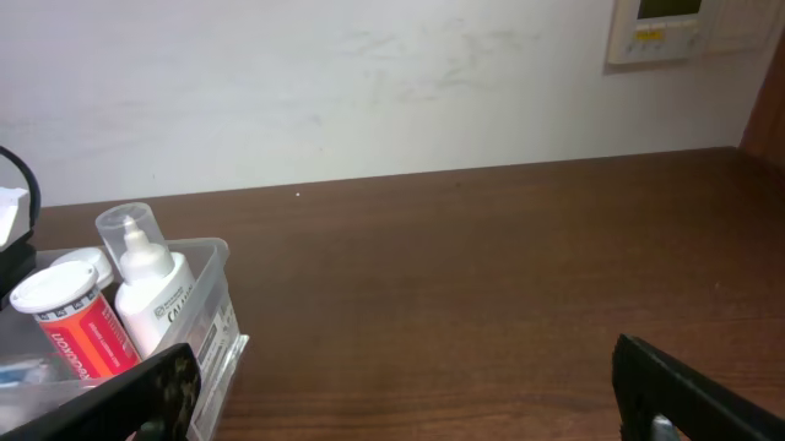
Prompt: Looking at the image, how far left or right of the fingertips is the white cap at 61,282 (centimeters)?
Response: Left: 16.4cm

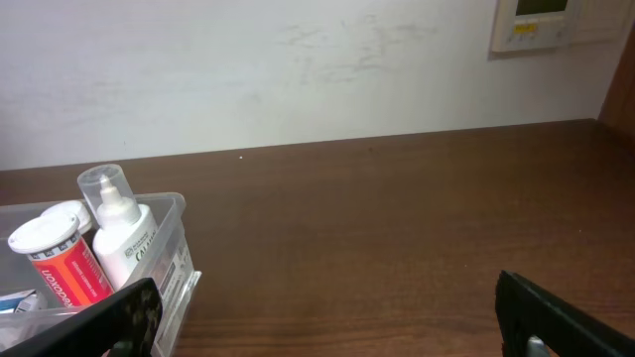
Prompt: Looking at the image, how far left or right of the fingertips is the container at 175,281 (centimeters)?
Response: Left: 12.0cm

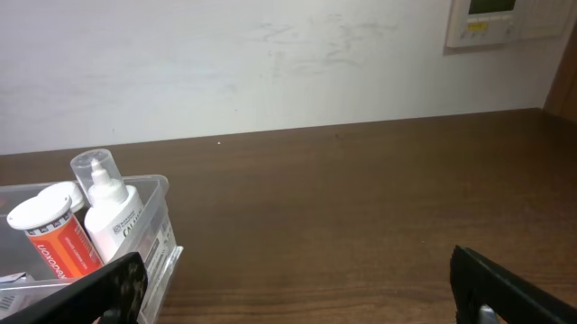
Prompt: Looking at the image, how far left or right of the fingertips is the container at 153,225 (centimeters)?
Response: Left: 12.0cm

